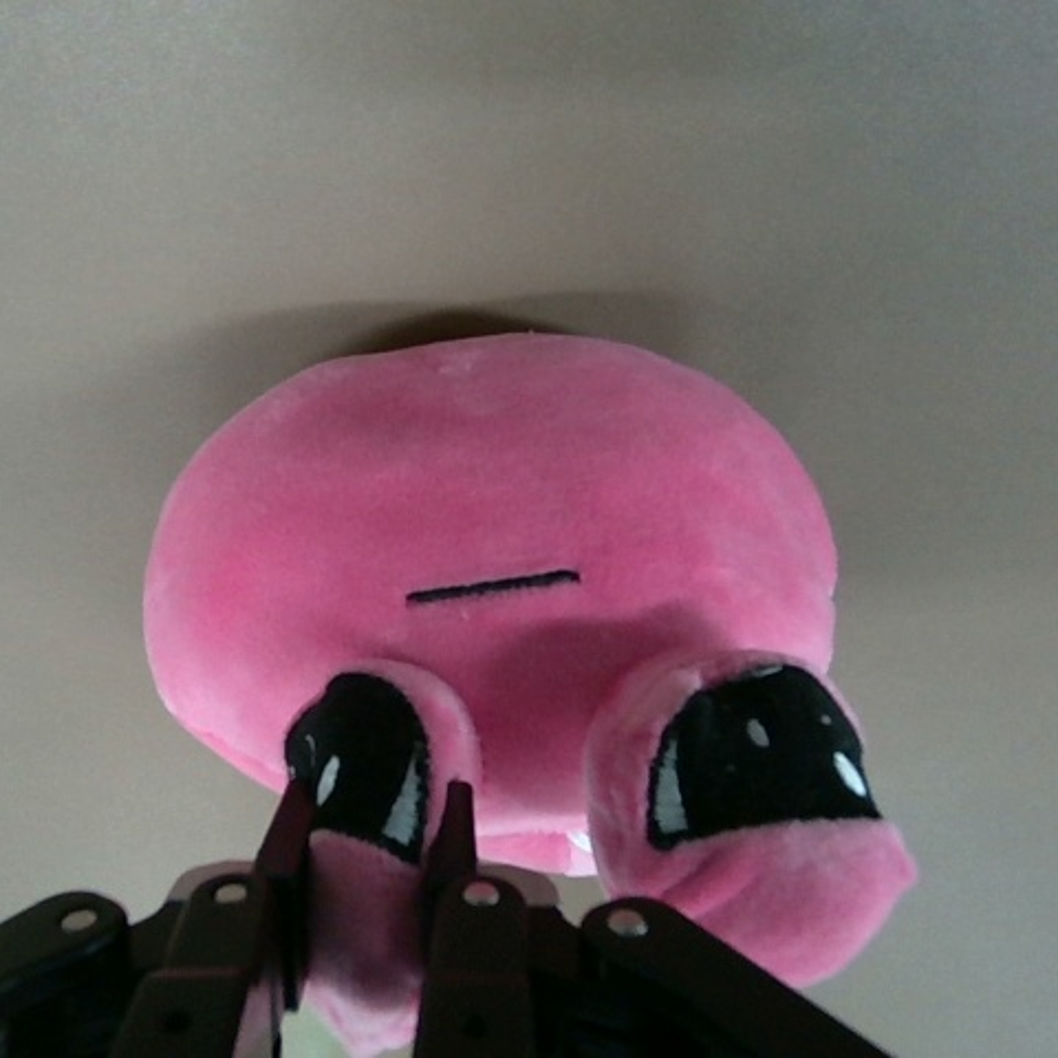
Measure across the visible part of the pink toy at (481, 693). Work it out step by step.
True span ≈ 14.1 cm
Edges: (223, 758), (832, 606)
Span in the image = sqrt((832 - 223)^2 + (758 - 606)^2) = 628 px
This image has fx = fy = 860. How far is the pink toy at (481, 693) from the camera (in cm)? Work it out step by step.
Depth = focal length * true span / span in the image = 860 * 14.1 / 628 = 19.3 cm
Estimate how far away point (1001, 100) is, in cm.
24.2
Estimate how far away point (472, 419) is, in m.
0.193
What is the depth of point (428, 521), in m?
0.181
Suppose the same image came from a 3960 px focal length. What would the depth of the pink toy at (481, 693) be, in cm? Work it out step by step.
Depth = focal length * true span / span in the image = 3960 * 14.1 / 628 = 88.9 cm
